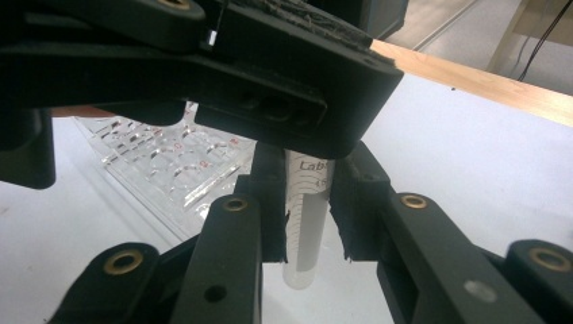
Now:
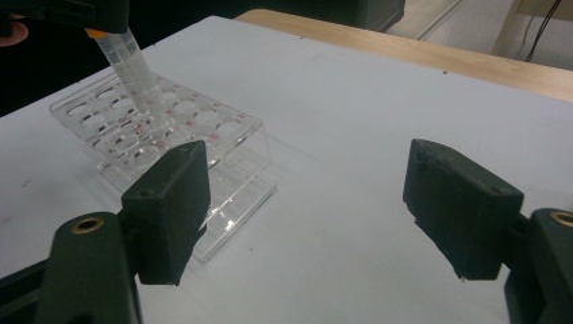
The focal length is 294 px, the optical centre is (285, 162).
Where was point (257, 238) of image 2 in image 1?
hidden
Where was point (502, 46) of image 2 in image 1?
[496, 63]
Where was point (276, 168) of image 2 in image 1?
hidden
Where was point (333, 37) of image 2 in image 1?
hidden
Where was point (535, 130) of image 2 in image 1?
[540, 153]
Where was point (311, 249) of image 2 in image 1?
[321, 259]
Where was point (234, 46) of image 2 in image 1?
hidden
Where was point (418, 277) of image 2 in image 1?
hidden
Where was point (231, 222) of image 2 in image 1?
hidden
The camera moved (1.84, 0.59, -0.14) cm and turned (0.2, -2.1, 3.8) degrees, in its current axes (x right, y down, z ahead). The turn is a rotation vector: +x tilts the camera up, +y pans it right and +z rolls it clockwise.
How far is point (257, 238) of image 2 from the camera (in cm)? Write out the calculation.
Same point in image 1: hidden, so can't triangulate
Depth by eye ≈ 20.9 cm
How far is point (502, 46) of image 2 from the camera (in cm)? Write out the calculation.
Same point in image 1: (496, 63)
Lens distortion: small
Corrected for the turn = (496, 63) rotated by (-0.2, 2.1, -3.8) degrees = (505, 47)
Shift in x = 505 - 502 = 3 px, too small to triangulate
Depth by eye ≈ 128.5 cm
